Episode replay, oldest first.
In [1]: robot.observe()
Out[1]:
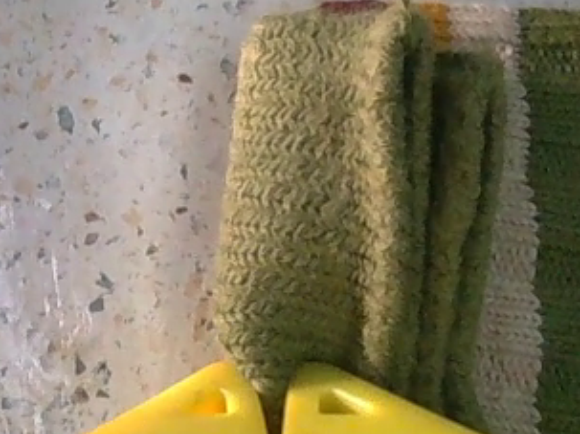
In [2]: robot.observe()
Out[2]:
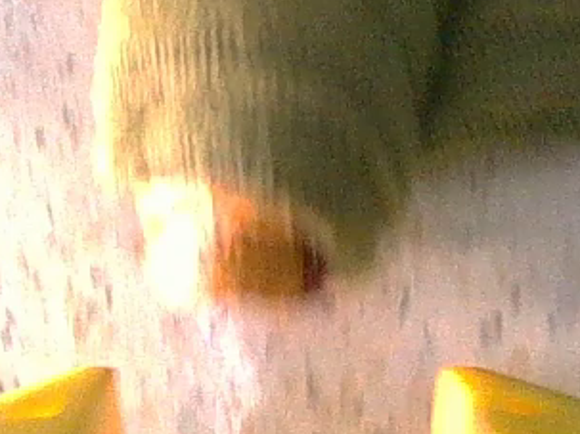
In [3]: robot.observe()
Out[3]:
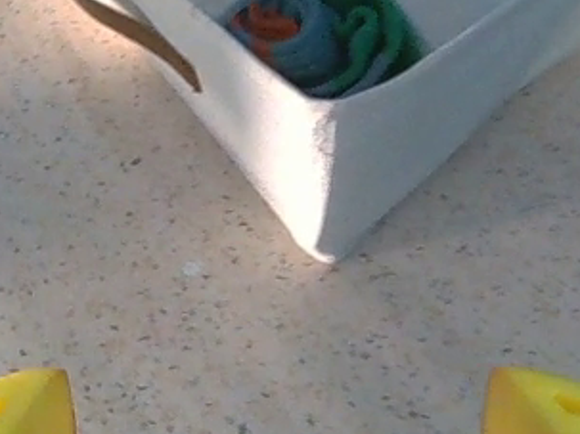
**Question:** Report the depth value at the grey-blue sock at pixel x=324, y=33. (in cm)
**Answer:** 27.7 cm.

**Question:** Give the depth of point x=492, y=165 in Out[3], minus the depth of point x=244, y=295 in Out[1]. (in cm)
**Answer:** 28.8 cm.

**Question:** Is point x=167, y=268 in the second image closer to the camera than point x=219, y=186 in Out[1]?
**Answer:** Yes.

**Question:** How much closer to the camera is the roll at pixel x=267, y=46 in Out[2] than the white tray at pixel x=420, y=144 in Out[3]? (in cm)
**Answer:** 22.7 cm.

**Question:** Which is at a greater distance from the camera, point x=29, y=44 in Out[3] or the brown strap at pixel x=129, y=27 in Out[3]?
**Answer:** Point x=29, y=44 in Out[3].

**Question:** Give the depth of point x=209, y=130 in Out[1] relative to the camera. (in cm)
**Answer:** 11.4 cm.

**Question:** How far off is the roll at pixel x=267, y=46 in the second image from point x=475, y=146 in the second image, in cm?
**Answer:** 3.9 cm.

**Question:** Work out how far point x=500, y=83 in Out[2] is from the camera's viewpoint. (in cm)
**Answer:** 10.3 cm.

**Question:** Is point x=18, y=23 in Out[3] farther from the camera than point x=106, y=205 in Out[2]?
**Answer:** Yes.

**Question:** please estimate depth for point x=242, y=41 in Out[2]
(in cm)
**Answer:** 8.0 cm.

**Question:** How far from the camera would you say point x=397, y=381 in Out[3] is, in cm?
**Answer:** 31.3 cm.

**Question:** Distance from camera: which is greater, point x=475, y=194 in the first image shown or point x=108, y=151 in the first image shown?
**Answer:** Point x=108, y=151 in the first image shown.

